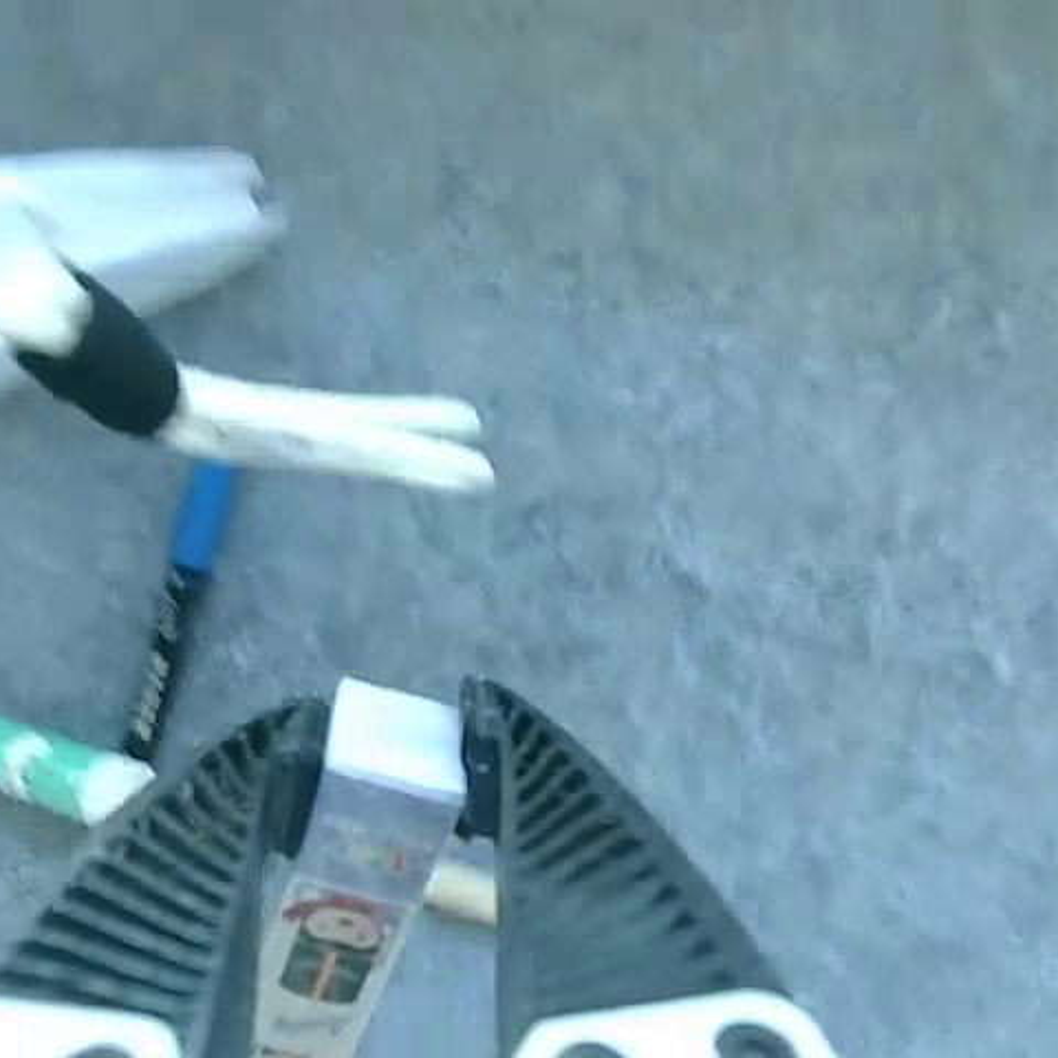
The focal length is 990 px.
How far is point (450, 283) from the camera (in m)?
0.305
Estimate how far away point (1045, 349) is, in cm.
26.3
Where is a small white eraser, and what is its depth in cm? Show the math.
Pixel: (364, 862)
Endpoints: (289, 858), (420, 906)
Size in the image = sqrt((420 - 289)^2 + (906 - 858)^2) = 140 px
Real size: about 1.7 cm
Distance = focal length * real size / size in the image = 990 * 1.7 / 140 = 12.0 cm
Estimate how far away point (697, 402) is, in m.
0.281
